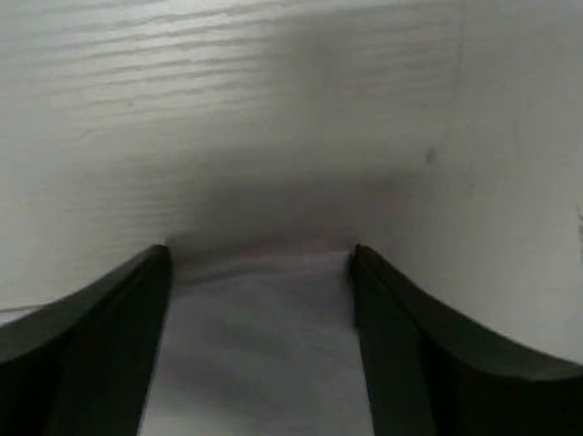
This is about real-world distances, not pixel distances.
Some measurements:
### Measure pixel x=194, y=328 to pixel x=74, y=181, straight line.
approx 2.2 inches

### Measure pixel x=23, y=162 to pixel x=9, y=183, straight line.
approx 0.3 inches

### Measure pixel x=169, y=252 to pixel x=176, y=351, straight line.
approx 1.4 inches

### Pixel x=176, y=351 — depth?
It's roughly 6.3 inches from the lens.

